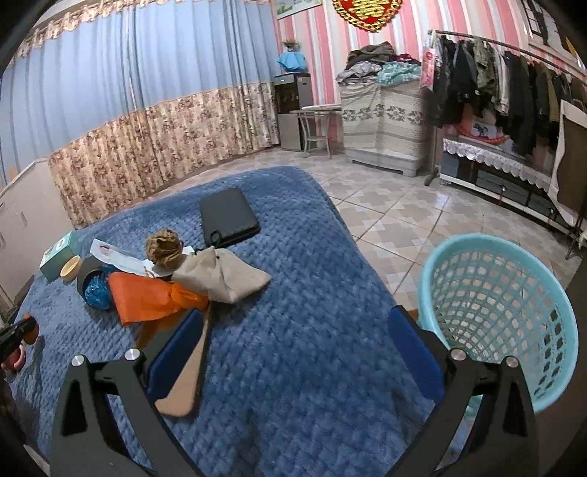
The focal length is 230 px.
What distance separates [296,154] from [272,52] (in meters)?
1.571

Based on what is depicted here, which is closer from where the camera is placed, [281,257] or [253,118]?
[281,257]

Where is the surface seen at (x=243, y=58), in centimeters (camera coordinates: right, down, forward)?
(-62.8, -225.5, 207.0)

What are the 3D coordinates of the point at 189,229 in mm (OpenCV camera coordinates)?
(-171, -18, 342)

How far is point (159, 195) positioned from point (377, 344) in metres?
2.507

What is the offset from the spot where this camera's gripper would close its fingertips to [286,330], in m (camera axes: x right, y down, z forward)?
(-0.008, 0.040, 0.053)

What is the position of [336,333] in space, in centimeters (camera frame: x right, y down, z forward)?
(3.5, 7.7, 17.5)

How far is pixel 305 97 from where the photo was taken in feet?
7.813

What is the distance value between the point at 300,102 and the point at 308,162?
873mm

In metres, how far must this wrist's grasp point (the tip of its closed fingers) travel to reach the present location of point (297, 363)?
0.065

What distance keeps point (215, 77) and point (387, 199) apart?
231.1 centimetres

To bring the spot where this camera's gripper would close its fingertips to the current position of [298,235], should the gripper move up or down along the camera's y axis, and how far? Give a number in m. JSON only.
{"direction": "up", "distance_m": 0.043}

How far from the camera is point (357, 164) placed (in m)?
2.085

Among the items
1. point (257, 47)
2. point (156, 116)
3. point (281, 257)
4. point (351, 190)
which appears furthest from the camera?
point (257, 47)

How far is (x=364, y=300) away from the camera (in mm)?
203

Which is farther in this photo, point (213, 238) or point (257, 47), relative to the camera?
point (257, 47)

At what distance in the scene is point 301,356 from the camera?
0.161 meters

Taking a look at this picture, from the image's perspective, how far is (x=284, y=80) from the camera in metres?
2.276

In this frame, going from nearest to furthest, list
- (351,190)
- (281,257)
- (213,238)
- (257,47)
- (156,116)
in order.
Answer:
(281,257)
(213,238)
(351,190)
(156,116)
(257,47)

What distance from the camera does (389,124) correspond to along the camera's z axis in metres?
1.600

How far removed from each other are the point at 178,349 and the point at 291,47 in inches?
125.60

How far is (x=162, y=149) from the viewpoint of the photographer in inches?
79.18

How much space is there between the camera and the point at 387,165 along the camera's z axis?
1.827 metres

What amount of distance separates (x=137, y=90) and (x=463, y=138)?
3106mm

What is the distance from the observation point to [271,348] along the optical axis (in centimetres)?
17.0

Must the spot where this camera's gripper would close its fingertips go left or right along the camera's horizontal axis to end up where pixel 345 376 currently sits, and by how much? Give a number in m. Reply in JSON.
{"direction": "right", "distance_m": 0.037}

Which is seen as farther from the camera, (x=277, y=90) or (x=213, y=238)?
(x=277, y=90)
